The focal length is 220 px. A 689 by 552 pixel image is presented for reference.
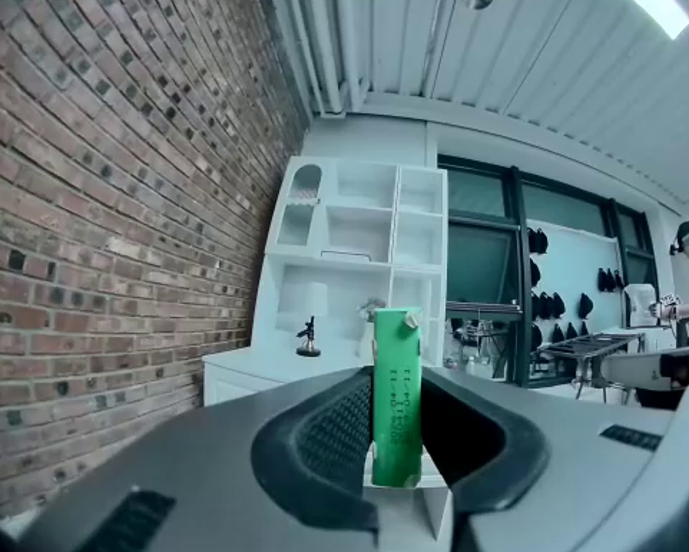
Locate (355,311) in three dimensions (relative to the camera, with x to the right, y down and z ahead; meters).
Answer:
(0.069, 0.227, 1.371)

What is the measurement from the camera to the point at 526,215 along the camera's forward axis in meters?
1.594

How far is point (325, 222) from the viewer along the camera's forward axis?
1.265m

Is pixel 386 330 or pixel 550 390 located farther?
pixel 550 390

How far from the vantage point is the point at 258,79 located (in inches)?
36.35

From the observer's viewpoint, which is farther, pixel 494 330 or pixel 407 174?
pixel 494 330

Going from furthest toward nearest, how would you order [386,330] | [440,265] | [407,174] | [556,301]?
[556,301], [407,174], [440,265], [386,330]

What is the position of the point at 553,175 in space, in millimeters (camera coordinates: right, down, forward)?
(2212, -1077, 1507)

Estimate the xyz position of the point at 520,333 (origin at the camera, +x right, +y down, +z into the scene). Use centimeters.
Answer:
(145.1, 52.4, 143.0)

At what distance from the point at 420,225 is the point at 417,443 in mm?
1302

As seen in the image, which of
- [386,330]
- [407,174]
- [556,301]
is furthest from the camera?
[556,301]

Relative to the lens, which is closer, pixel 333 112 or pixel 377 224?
pixel 377 224

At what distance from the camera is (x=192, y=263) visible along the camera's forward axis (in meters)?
0.863

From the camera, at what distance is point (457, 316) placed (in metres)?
1.522

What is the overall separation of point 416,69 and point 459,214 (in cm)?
131.6

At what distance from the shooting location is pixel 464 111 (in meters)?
1.439

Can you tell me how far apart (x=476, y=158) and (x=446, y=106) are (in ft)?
1.983

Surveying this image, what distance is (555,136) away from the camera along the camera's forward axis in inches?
49.64

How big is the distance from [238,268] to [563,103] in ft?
9.452

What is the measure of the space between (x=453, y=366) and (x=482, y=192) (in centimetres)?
166.9

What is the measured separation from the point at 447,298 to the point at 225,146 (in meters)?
1.780

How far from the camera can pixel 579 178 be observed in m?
1.370

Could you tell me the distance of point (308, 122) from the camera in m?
1.682
